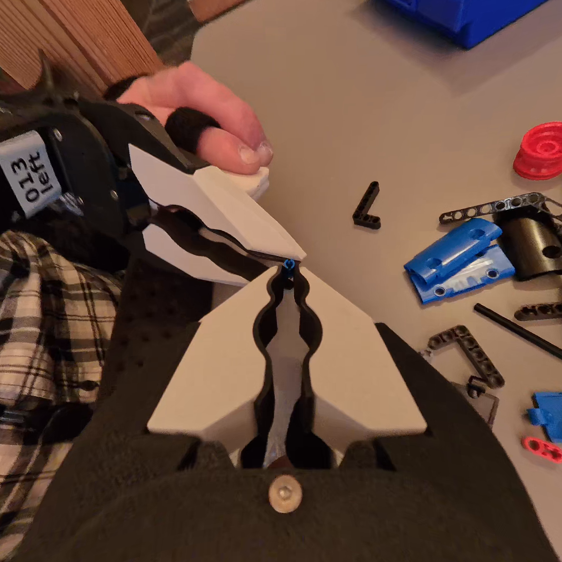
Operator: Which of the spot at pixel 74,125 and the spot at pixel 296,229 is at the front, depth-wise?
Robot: The spot at pixel 74,125.
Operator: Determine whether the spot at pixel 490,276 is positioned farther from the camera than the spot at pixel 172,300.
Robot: No.
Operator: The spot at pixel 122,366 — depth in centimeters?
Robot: 24.4 cm.
